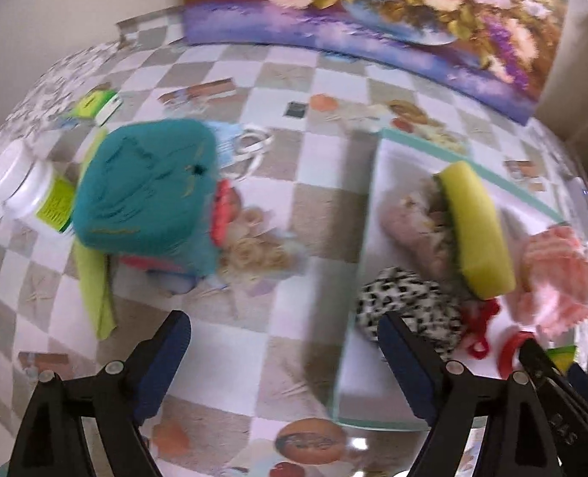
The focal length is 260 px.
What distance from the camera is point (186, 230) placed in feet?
0.36

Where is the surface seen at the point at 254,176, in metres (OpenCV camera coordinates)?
(-0.033, -0.052, 0.214)

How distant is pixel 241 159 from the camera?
0.22 m

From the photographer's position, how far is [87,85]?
0.887 ft

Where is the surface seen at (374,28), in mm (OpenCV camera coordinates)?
(112, -285, 258)

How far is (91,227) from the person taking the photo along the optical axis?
0.332 ft

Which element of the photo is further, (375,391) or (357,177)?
(357,177)

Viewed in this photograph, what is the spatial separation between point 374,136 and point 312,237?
0.423ft

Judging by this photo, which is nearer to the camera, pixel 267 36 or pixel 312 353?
pixel 312 353

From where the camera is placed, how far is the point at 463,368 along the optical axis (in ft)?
0.22

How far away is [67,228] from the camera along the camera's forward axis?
172 mm

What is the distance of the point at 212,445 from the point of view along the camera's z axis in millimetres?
135

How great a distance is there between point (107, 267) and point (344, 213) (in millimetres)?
202

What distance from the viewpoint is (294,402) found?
0.502ft

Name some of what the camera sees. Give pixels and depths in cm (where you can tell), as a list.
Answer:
- lime cloth (96, 287): 15.4 cm
- tray (369, 224)
- green label (56, 204)
- face mask (241, 143): 22.5 cm
- scrunchie (407, 309): 13.8 cm

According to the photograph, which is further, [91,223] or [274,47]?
[274,47]

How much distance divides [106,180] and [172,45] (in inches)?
14.17

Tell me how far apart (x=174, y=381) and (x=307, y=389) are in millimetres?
94
